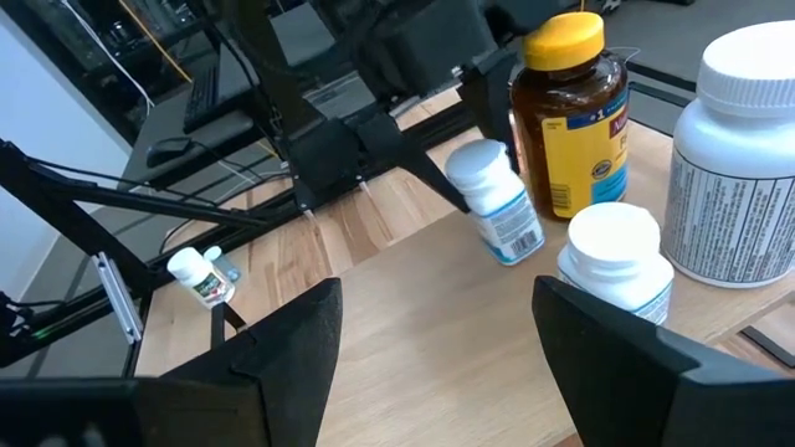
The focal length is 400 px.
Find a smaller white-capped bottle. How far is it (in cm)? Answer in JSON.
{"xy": [617, 255], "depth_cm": 17.9}
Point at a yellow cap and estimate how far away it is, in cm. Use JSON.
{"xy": [564, 42], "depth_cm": 22.6}
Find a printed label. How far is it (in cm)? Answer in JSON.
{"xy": [731, 224], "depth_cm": 19.8}
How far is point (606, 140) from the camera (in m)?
0.25
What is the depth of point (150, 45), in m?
3.17
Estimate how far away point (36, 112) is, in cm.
283.5
